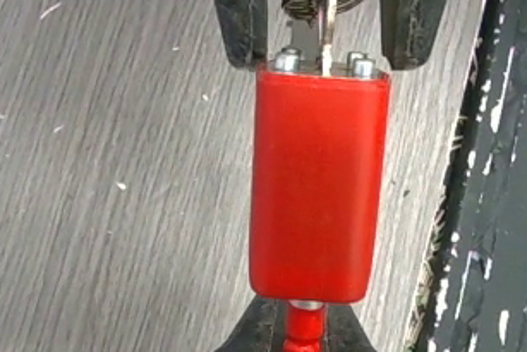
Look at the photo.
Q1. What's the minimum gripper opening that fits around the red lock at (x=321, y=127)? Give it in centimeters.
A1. Best guess: 1.7 centimeters.

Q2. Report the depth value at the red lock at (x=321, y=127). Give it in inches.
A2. Roughly 3.4 inches.

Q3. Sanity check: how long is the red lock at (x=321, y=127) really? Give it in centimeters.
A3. 3.0 centimeters, roughly.

